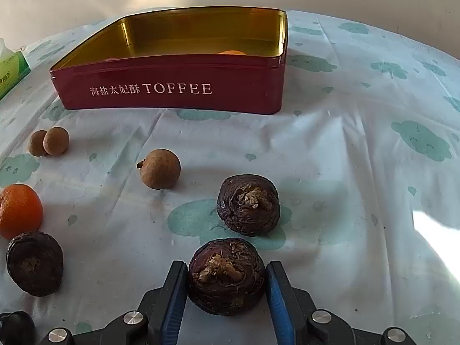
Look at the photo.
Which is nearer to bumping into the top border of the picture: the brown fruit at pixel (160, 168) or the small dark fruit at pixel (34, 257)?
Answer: the brown fruit
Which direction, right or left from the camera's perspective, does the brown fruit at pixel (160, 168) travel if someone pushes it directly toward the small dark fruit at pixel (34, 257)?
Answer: left
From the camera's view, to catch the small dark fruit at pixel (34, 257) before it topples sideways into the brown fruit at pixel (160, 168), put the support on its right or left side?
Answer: right
